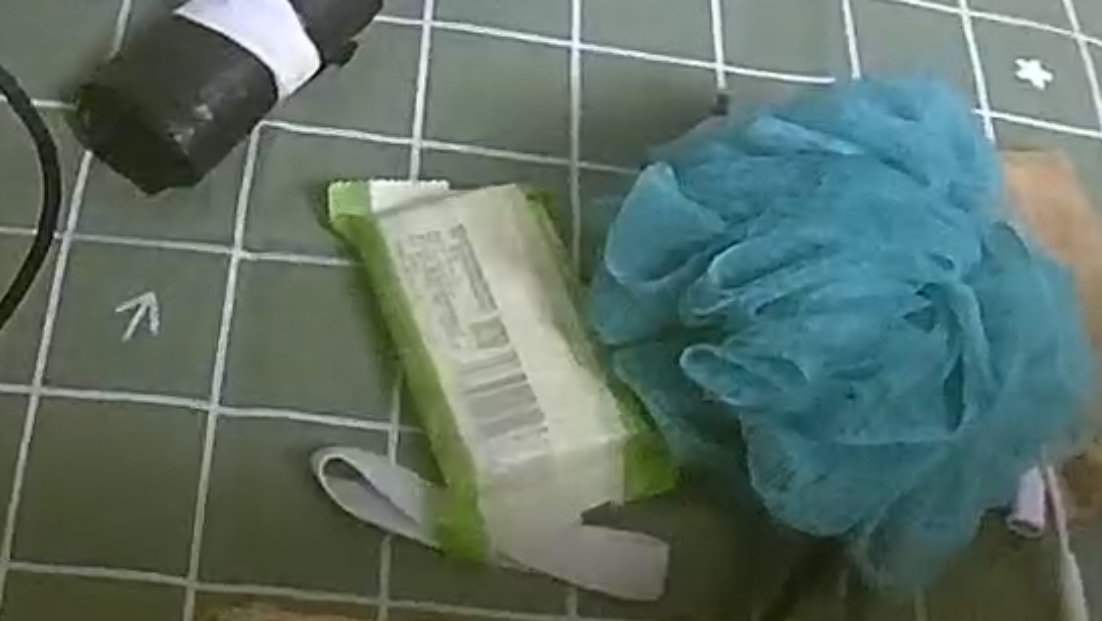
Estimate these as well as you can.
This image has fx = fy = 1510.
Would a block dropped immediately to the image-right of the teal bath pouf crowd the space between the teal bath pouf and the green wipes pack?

No.

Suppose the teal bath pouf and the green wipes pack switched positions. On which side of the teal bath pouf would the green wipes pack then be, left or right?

Right.

